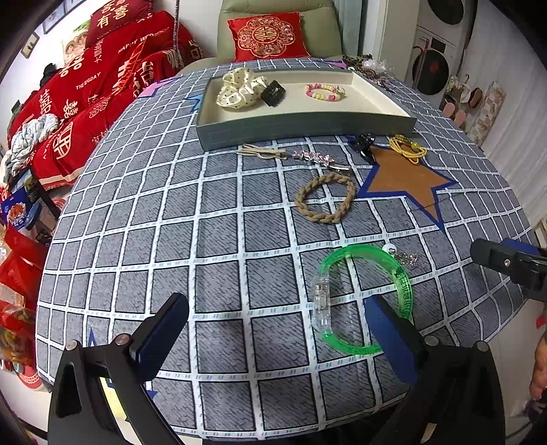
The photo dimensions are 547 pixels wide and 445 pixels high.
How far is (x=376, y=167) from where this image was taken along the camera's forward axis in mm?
204

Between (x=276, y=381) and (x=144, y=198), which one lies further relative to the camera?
(x=144, y=198)

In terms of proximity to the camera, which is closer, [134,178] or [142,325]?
[142,325]

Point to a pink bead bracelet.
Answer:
(325, 92)

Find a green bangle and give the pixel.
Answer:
(362, 297)

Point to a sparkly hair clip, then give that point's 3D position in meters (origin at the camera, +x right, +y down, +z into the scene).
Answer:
(317, 159), at (0.042, -0.076, 0.201)

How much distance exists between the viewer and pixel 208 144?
0.706ft

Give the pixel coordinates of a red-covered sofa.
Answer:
(85,96)

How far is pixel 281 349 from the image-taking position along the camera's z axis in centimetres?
12.1

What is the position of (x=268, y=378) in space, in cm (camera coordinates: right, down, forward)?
(-0.5, 9.1, 11.1)

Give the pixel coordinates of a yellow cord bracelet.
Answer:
[408,148]

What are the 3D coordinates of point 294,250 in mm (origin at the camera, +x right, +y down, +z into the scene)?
(14, 12, 156)

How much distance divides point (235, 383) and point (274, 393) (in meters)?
0.025

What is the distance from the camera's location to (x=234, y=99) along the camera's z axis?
0.254 meters

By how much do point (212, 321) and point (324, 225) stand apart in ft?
0.367

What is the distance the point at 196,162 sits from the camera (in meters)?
0.212

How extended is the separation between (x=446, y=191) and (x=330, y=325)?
211 mm

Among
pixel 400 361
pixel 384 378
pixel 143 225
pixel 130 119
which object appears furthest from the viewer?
pixel 130 119

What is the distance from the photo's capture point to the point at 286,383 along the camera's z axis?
109 mm

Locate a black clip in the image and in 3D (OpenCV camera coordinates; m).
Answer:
(272, 93), at (-0.005, -0.214, 0.269)

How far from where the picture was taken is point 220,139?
213mm

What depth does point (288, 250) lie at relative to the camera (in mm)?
157

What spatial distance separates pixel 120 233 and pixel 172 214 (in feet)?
0.203
